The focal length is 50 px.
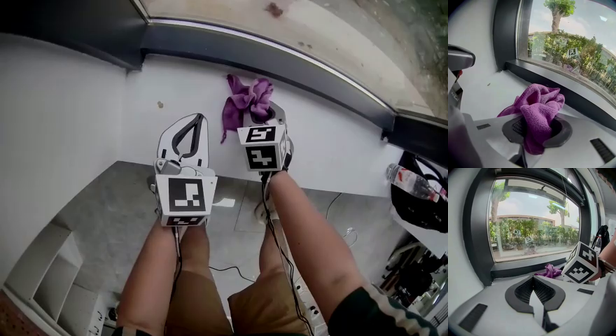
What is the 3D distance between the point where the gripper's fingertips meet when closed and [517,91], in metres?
0.09

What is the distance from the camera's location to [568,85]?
11.3 cm

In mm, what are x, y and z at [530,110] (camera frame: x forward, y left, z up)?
(61, 3, -36)

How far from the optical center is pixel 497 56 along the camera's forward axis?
0.707 feet

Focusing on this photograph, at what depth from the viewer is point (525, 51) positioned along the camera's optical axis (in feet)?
0.85

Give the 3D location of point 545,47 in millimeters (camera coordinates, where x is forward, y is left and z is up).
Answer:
(180, -54, 160)

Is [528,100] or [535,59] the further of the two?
[535,59]

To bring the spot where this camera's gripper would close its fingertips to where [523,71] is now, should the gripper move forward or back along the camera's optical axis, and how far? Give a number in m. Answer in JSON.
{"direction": "forward", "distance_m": 0.088}

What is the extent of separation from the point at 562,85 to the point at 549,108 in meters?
0.07

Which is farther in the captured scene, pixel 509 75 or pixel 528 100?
pixel 509 75

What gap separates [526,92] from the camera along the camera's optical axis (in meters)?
0.09

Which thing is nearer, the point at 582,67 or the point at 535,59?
the point at 582,67

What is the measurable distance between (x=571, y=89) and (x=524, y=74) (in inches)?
6.62

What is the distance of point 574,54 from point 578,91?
0.413ft

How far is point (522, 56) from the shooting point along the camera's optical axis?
28.8 cm

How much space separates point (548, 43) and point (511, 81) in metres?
0.22

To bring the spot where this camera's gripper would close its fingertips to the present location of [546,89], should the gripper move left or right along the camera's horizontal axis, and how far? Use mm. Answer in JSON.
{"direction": "right", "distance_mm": 23}

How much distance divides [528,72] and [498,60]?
19.4cm

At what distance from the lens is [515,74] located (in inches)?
9.84

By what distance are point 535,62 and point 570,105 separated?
23.8 cm

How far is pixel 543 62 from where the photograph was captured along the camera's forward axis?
0.707 feet

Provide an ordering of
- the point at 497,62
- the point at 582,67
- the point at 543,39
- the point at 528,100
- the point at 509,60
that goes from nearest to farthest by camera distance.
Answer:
the point at 528,100 → the point at 582,67 → the point at 543,39 → the point at 497,62 → the point at 509,60

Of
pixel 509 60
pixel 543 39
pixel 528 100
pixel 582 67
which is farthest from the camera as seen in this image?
pixel 509 60

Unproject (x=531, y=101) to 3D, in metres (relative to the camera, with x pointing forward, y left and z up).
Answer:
(0.093, 0.002, -0.033)

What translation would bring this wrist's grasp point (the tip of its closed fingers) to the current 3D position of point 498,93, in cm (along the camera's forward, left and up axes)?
(5.3, 12.4, 2.4)

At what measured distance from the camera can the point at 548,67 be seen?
20.6 centimetres

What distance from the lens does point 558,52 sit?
0.514 ft
